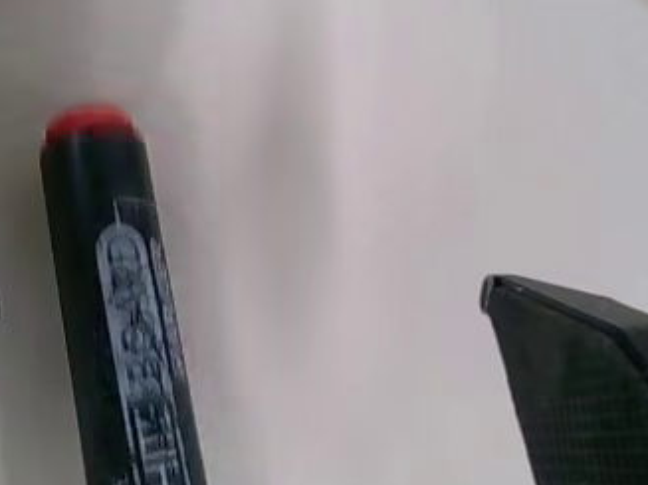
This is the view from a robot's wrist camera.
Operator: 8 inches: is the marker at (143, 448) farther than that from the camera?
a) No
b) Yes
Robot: a
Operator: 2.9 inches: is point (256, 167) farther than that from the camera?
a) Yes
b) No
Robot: a
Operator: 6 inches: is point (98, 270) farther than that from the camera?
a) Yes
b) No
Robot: b
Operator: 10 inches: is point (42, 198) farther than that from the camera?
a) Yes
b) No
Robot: b
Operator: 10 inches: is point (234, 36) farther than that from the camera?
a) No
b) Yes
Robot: a
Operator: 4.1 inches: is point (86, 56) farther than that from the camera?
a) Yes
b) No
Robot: a
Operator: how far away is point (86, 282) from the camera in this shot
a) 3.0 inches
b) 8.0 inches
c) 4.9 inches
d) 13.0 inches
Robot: c
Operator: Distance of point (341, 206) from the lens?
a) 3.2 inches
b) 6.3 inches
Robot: b
